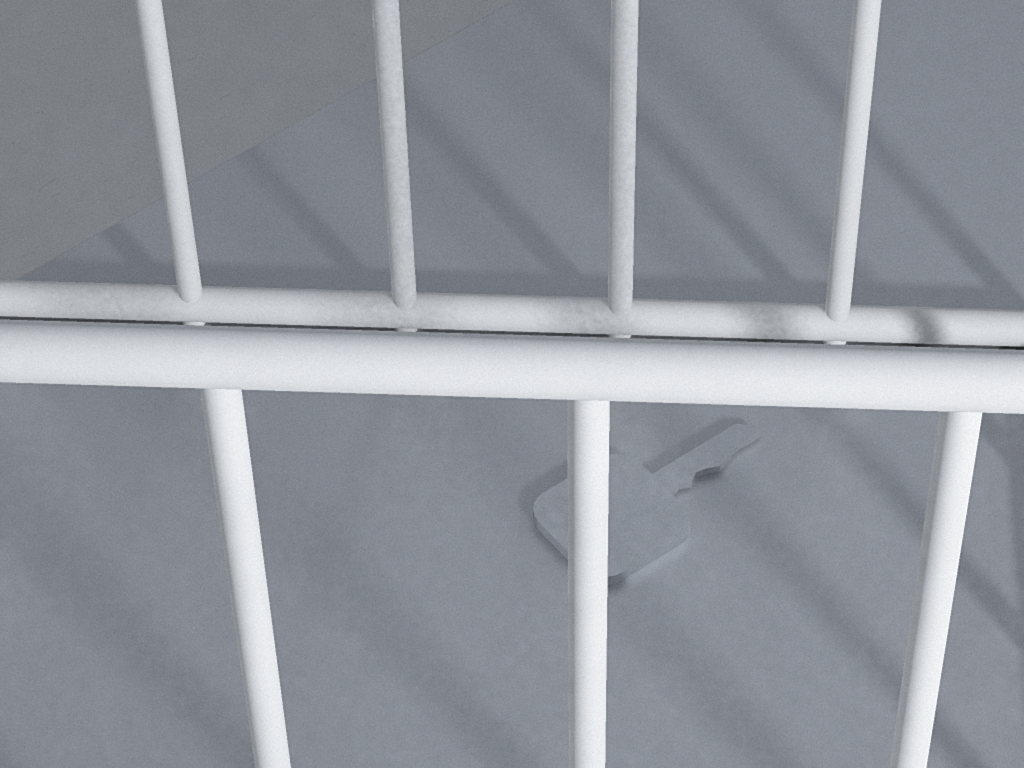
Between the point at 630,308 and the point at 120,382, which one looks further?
the point at 630,308

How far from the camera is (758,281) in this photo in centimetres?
65.9

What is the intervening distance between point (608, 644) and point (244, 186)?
6.14 inches

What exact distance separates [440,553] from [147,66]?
117 mm

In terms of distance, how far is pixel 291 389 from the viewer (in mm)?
371

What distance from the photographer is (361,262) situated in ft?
2.182

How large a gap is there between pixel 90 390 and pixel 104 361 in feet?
0.898

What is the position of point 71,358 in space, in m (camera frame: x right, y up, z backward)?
(-0.056, 0.003, -0.370)

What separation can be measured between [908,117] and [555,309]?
109 millimetres

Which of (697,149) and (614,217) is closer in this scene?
(614,217)

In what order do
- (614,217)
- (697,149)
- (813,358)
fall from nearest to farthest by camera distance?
(813,358) < (614,217) < (697,149)

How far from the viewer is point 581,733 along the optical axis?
42.7 centimetres

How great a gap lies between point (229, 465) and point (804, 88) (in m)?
0.343

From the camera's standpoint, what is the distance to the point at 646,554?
0.604 meters

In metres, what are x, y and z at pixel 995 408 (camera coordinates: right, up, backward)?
(0.060, -0.003, -0.366)

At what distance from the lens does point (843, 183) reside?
1.994ft

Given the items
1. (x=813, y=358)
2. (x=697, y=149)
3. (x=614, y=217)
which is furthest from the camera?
(x=697, y=149)

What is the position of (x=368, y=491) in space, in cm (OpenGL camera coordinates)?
(-3.0, -2.3, -62.0)

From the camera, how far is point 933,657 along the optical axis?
408mm

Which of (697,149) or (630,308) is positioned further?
(697,149)

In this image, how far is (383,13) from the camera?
1.900 ft

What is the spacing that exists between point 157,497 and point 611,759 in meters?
0.116

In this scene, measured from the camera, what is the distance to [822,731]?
57.8 centimetres
